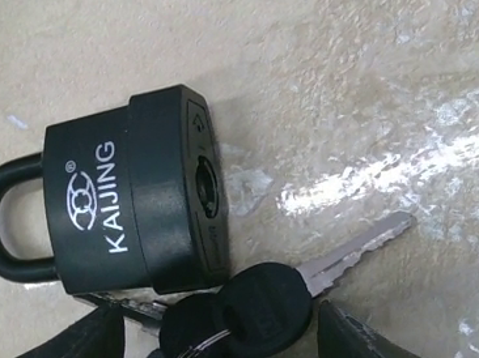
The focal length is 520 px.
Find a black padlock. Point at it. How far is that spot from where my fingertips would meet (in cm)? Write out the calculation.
Where the fingertips would meet: pixel (218, 315), depth ≈ 14.9 cm
Black padlock: pixel (136, 209), depth ≈ 13.9 cm
Ahead = object depth − fingertip depth = 13.9 − 14.9 = -1.0 cm
Right of the fingertips ≈ -2.2 cm
Down from the fingertips ≈ -3.0 cm
Total distance = √(ahead² + right² + down²) = √((-1.0)² + (-2.2)² + (-3.0)²) = 3.9 cm
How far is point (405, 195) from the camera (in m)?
0.146
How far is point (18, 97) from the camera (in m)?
0.183
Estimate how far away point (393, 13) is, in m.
0.145
